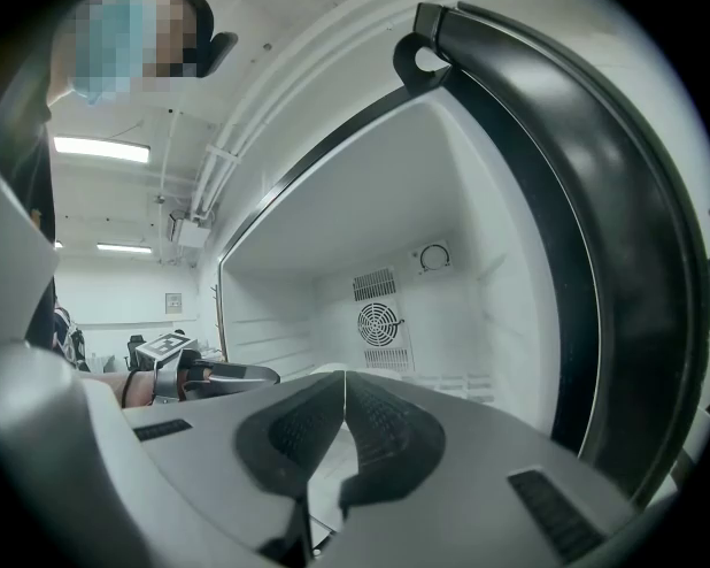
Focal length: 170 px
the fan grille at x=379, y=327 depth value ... 11.9 inches
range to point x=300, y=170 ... 5.3 inches
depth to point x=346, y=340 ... 14.0 inches
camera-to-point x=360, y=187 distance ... 5.9 inches
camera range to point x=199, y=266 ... 136.6 inches
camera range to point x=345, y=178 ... 5.4 inches
